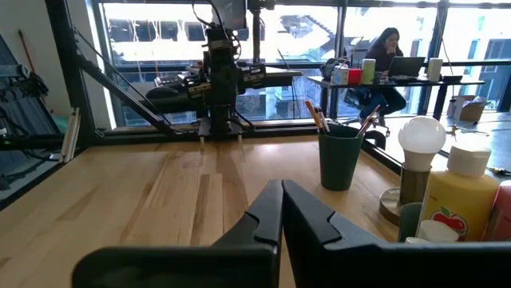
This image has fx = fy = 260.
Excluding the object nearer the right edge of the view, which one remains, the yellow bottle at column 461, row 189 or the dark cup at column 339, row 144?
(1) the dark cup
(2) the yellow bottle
1
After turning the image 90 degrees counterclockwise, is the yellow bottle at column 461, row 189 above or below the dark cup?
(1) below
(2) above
2
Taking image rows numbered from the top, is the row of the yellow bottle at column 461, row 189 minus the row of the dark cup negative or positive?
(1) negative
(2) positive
2
